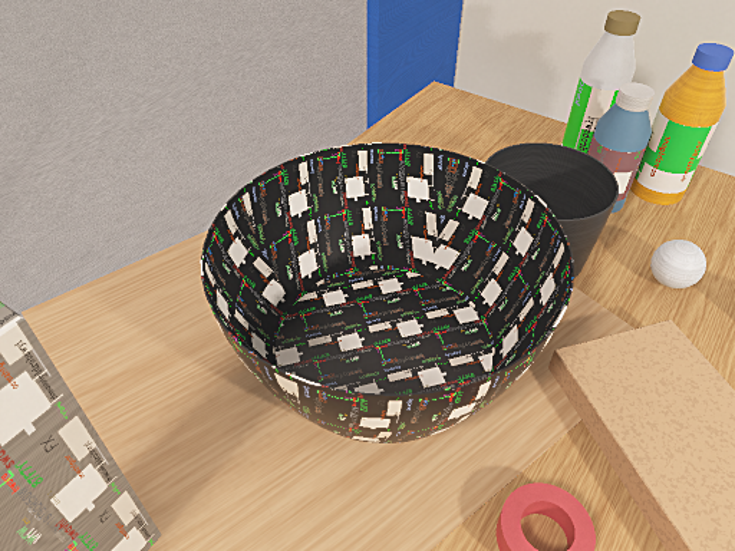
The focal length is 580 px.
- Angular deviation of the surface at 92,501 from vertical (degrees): 0°
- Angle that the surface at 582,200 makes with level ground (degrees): 85°
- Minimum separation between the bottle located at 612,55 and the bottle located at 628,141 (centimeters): 3.0 centimeters
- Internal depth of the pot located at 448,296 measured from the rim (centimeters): 11.0 centimeters
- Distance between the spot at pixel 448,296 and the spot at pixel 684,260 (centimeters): 19.8 centimeters
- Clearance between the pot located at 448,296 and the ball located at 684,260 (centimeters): 14.1 centimeters
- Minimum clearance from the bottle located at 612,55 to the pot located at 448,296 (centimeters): 21.5 centimeters
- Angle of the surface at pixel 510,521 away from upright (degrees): 90°
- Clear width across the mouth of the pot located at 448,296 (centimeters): 24.1 centimeters
